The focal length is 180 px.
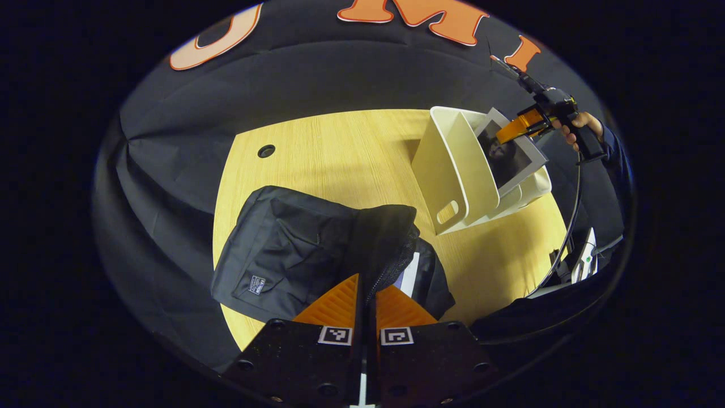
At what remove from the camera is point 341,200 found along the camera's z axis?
1.375 feet

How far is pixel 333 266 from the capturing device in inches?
12.73

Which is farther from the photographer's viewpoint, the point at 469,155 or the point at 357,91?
the point at 357,91

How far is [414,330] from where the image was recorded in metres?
0.063

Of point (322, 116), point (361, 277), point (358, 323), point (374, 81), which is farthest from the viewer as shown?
point (322, 116)

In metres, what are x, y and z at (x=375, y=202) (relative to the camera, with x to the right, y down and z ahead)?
(0.035, -0.015, 0.420)

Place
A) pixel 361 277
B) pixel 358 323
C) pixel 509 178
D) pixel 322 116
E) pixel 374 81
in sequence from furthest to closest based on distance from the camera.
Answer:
1. pixel 322 116
2. pixel 374 81
3. pixel 509 178
4. pixel 361 277
5. pixel 358 323

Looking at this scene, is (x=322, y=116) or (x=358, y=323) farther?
(x=322, y=116)

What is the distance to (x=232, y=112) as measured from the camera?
37.0 centimetres

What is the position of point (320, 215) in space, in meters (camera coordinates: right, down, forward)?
(-0.082, 0.017, 0.362)

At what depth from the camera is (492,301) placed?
0.314 metres

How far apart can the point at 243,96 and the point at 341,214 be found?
0.462 meters

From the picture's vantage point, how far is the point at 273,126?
527mm

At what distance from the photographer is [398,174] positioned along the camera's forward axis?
0.458m

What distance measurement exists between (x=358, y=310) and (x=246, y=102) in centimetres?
58.9

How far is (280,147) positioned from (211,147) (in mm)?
308

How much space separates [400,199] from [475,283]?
0.307m

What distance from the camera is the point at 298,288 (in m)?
0.301

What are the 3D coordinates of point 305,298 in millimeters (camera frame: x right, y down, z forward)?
(-104, 194, 294)

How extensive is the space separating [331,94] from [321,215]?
0.414m

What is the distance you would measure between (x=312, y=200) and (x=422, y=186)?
0.263 m

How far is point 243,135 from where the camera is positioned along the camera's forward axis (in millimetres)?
515
